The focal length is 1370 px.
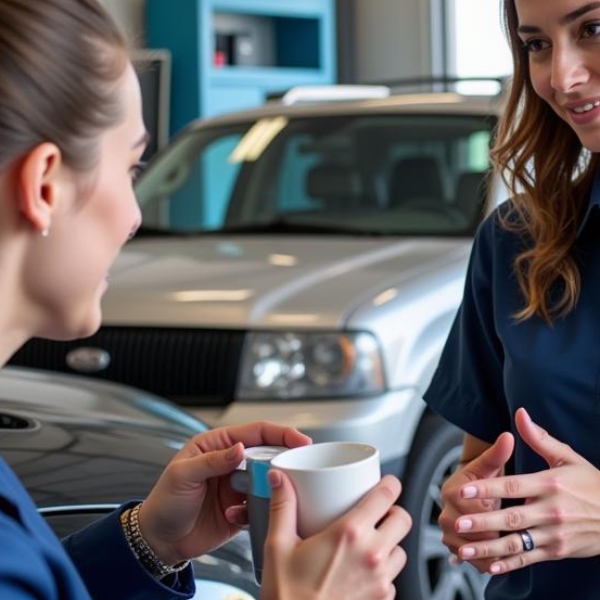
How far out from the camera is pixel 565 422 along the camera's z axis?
1.72m

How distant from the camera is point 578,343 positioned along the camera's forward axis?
5.69 ft

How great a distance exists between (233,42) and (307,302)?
319 inches

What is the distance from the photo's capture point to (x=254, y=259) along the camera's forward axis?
448cm

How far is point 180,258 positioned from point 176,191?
28.4 inches

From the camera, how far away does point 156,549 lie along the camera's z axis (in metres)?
1.45

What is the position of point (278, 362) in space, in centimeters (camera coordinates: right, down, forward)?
(-6, 18, 394)

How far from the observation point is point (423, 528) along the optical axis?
4.03 m

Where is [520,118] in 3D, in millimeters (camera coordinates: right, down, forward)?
(322, -265, 1988)

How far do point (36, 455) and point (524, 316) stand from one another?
807 millimetres

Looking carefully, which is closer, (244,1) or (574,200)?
(574,200)

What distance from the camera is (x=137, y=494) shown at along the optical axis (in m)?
2.05

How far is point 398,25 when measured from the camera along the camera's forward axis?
12.8m

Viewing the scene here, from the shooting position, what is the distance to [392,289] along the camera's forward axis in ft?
13.3

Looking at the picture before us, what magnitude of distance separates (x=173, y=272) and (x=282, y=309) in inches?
21.0

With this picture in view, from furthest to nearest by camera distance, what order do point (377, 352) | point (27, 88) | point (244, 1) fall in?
point (244, 1), point (377, 352), point (27, 88)

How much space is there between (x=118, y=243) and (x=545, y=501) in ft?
1.93

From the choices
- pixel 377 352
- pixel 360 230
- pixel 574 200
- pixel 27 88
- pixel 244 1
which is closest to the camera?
pixel 27 88

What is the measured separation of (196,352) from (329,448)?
2.71 metres

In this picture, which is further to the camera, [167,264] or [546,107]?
[167,264]

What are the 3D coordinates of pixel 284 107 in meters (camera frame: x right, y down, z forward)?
(-0.06, -0.75, 5.40)

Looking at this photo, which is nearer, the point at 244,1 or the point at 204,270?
the point at 204,270

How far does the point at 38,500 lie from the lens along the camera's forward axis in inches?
75.2
